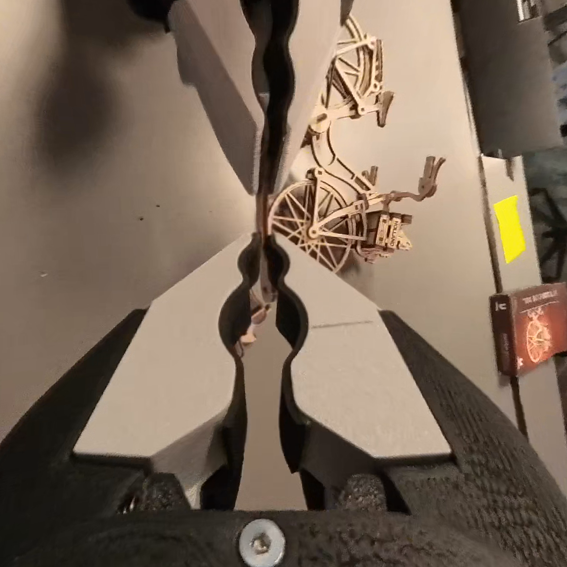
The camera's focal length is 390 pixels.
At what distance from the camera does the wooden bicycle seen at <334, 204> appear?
Its depth is about 26.6 centimeters.

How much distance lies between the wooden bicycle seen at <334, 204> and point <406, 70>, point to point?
Somewhere around 21.0 centimeters.

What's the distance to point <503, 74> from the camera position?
Close to 54.0 centimeters.

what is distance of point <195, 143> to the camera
Roughly 21.1 centimeters from the viewpoint.

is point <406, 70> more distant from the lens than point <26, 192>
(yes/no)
yes

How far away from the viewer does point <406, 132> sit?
Close to 37.1 centimeters.

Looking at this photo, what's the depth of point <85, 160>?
About 17.1 centimeters from the camera.

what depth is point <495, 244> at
About 49.6 centimeters.

